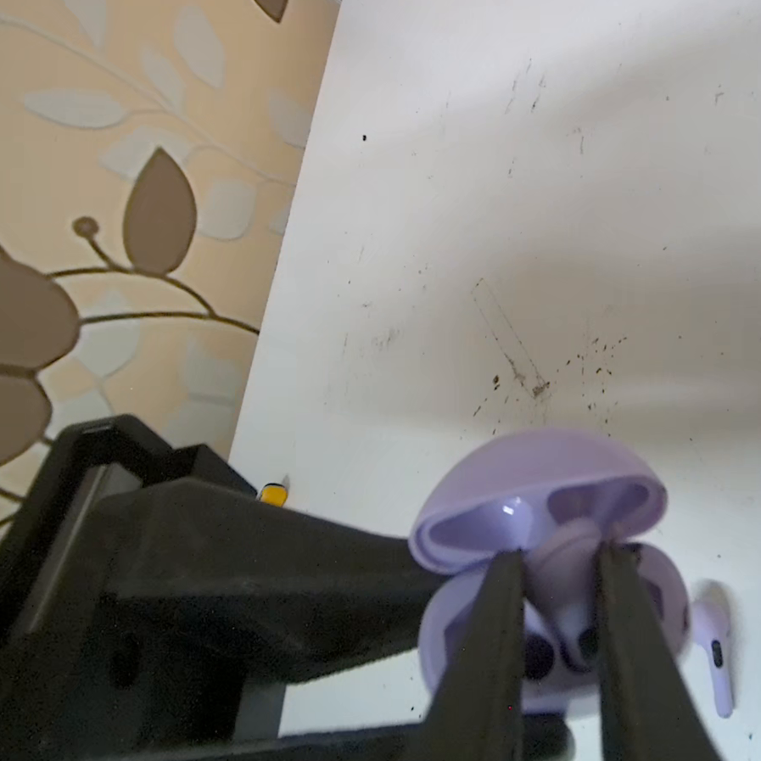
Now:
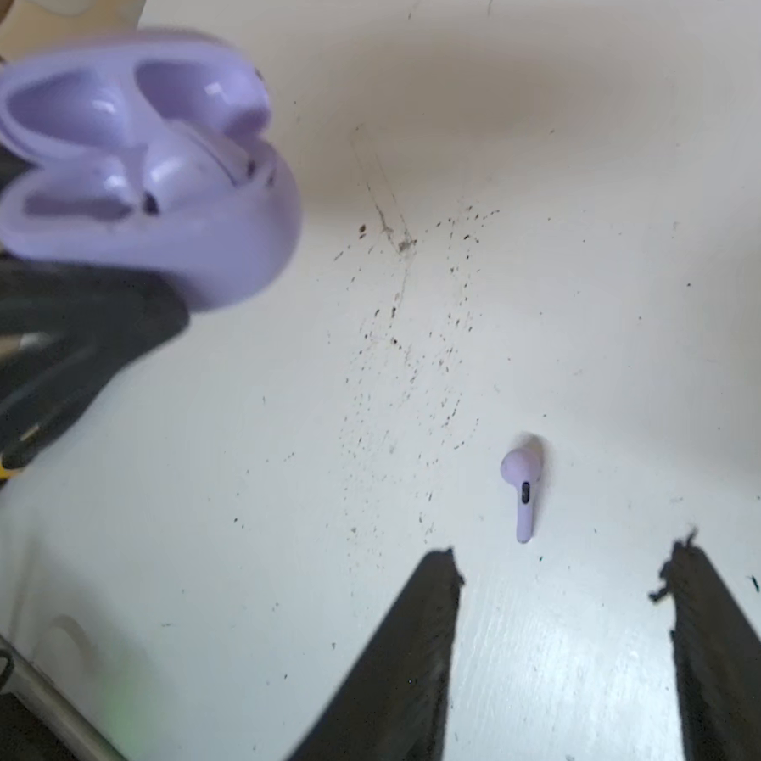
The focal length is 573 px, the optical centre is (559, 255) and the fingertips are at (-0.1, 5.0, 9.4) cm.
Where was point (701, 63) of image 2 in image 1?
out of view
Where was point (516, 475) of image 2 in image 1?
[702, 633]
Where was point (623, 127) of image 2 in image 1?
[739, 228]
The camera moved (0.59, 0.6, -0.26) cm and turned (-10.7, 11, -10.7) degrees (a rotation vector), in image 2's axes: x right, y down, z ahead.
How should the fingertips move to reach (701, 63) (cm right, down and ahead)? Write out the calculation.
In image 1: out of view, so can't triangulate
Depth by eye ≈ 24.5 cm
Right of the camera ≈ 6.0 cm
Down from the camera ≈ -7.7 cm
From the fingertips = (right, down, depth) - fingertips = (6.0, -7.7, 24.5) - (-0.1, 5.0, 9.4) = (6.1, -12.7, 15.1) cm
Between the fingers? no
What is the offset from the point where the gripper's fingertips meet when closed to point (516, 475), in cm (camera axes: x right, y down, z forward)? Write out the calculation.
In image 1: (702, 633)
Lens distortion: small, but non-square pixels can throw off triangulation
Depth by eye ≈ 22.2 cm
Right of the camera ≈ -1.7 cm
Down from the camera ≈ 8.0 cm
From the fingertips = (right, down, depth) - fingertips = (-1.7, 8.0, 22.2) - (-0.1, 5.0, 9.4) = (-1.6, 3.0, 12.8) cm
Between the fingers? no
